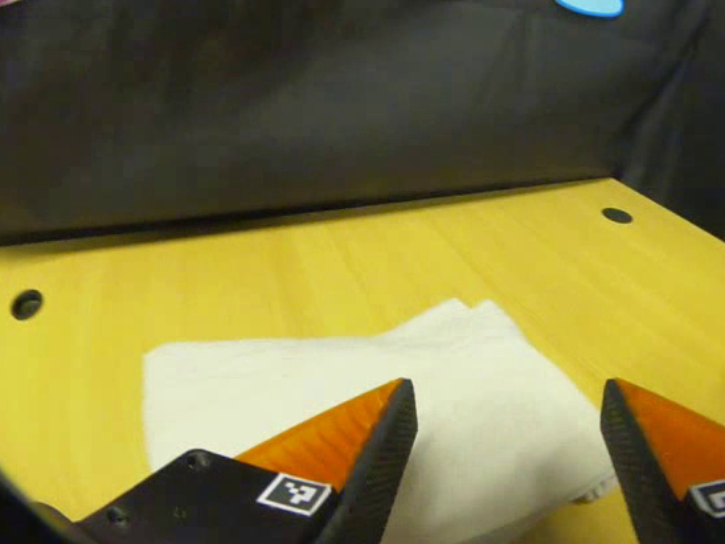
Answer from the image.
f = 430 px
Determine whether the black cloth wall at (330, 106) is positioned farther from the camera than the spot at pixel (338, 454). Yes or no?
Yes
